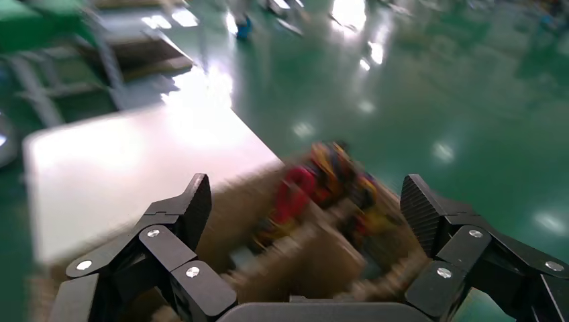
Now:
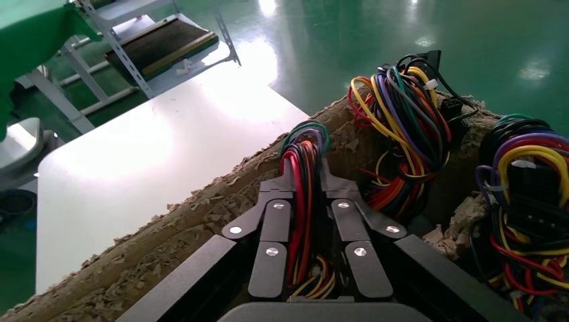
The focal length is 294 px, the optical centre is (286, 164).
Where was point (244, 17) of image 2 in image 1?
[215, 47]
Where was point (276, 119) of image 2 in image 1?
[246, 148]
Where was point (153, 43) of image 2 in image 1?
[130, 52]
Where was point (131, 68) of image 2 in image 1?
[113, 72]
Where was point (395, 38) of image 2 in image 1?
[341, 101]
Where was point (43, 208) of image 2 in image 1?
[34, 180]
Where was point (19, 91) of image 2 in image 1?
out of view
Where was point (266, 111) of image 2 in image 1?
[240, 140]
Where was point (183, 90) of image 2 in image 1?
[171, 108]
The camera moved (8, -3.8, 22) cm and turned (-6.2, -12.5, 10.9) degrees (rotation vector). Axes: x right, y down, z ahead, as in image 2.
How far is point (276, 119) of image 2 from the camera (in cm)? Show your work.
Match in image 1: (246, 148)
Lens distortion: small
With the camera's turn undone = (246, 148) rotated by (6.2, 12.5, -10.9) degrees = (305, 118)
Parallax in x = 305 - 276 = 29 px
Pixels from centre = 305 - 286 = 19 px
Depth = (focal length * move right - pixels from centre * move ahead) / parallax = (294 * 8 - 19 * 22) / 29 = (2352 - 418) / 29 = 1934 / 29 = 66.7 cm
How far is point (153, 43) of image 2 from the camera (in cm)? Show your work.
Match in image 1: (130, 52)
Lens distortion: small
With the camera's turn undone = (130, 52) rotated by (6.2, 12.5, -10.9) degrees = (180, 51)
Parallax in x = 180 - 153 = 27 px
Pixels from centre = 180 - 286 = -106 px
Depth = (focal length * move right - pixels from centre * move ahead) / parallax = (294 * 8 - (-106) * 22) / 27 = (2352 - (-2332)) / 27 = 4684 / 27 = 173.5 cm
